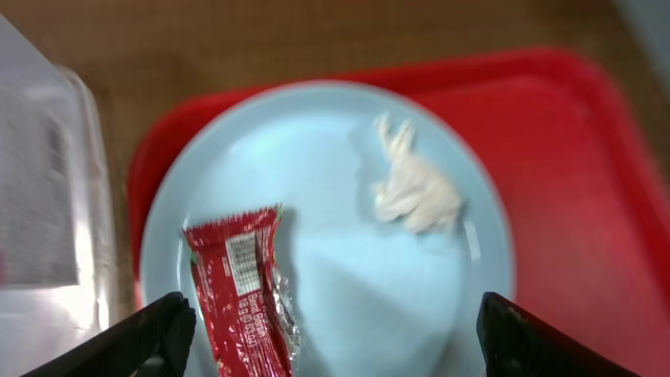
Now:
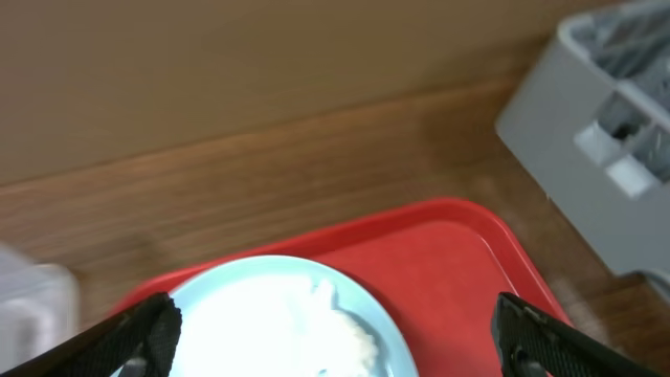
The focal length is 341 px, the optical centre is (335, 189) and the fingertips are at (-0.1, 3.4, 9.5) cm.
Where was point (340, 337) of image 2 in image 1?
[419, 185]
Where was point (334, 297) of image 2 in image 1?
[413, 141]
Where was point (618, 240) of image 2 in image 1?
out of view
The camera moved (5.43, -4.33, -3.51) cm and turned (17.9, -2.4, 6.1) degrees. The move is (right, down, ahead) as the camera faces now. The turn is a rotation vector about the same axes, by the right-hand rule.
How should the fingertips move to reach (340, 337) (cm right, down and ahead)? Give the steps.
In image 1: (419, 185)
Lens distortion: small
With the camera's turn undone = (419, 185) rotated by (-17.9, 2.4, -6.1) degrees = (443, 285)
Parallax in x = 443 - 340 = 103 px
Pixels from centre = 443 - 335 = 108 px
Depth = (focal length * move right - pixels from centre * move ahead) / parallax = (341 * 5.43 - 108 * (-3.51)) / 103 = (1851.63 - (-379.08)) / 103 = 2230.71 / 103 = 21.7 cm
Right of the camera = (x - centre x) * depth / focal length = (340 - 335) * 21.7 / 341 = 0.3 cm
Down from the camera = (y - centre y) * depth / focal length = (337 - 189) * 21.7 / 341 = 9.4 cm
From the fingertips = (right, down, depth) - fingertips = (0.3, 9.4, 21.7) - (-0.1, 3.4, 9.5) = (0.4, 6.0, 12.2) cm
Would closing now pinch that exact spot? no
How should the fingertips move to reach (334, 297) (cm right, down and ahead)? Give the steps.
In image 1: (413, 141)
Lens distortion: small
With the camera's turn undone = (413, 141) rotated by (-17.9, 2.4, -6.1) degrees = (428, 239)
Parallax in x = 428 - 334 = 94 px
Pixels from centre = 428 - 335 = 93 px
Depth = (focal length * move right - pixels from centre * move ahead) / parallax = (341 * 5.43 - 93 * (-3.51)) / 94 = (1851.63 - (-326.43)) / 94 = 2178.06 / 94 = 23.2 cm
Right of the camera = (x - centre x) * depth / focal length = (334 - 335) * 23.2 / 341 = -0.1 cm
Down from the camera = (y - centre y) * depth / focal length = (297 - 189) * 23.2 / 341 = 7.3 cm
From the fingertips = (right, down, depth) - fingertips = (-0.1, 7.3, 23.2) - (-0.1, 3.4, 9.5) = (0.0, 3.9, 13.7) cm
Would closing now pinch that exact spot? no
